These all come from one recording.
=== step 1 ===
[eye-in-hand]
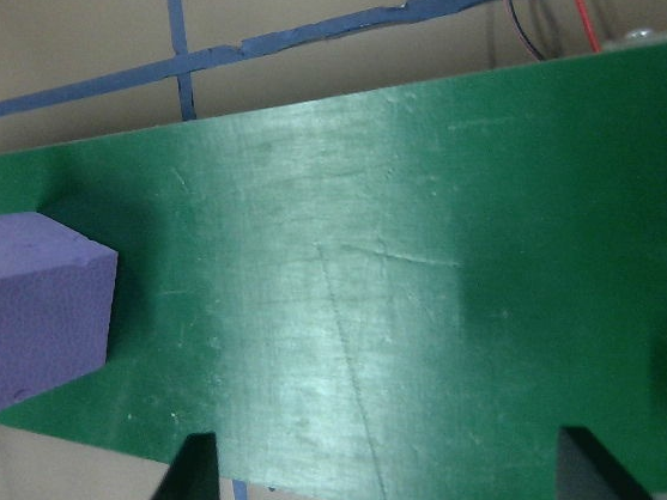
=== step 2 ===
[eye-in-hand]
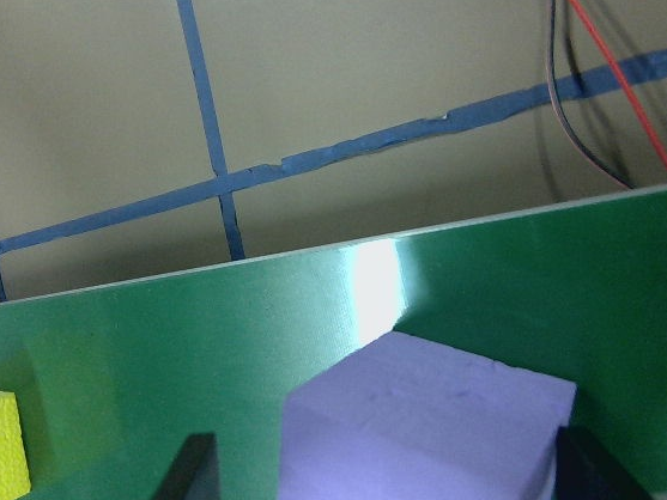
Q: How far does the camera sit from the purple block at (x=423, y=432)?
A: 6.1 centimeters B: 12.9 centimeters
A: B: 12.9 centimeters
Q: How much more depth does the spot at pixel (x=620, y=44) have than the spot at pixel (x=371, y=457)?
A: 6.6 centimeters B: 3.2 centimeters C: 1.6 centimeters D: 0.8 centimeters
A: A: 6.6 centimeters
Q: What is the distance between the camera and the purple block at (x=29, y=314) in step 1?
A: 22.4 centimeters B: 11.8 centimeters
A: A: 22.4 centimeters
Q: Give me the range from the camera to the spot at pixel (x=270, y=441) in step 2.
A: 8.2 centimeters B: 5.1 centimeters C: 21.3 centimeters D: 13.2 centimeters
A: C: 21.3 centimeters
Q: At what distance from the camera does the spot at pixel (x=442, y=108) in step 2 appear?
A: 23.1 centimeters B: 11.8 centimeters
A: A: 23.1 centimeters
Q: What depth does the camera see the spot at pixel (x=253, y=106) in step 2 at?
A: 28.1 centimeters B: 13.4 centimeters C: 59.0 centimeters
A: A: 28.1 centimeters
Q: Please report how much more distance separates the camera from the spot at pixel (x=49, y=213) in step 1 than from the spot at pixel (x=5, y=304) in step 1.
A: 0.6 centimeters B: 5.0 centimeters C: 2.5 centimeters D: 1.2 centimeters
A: B: 5.0 centimeters
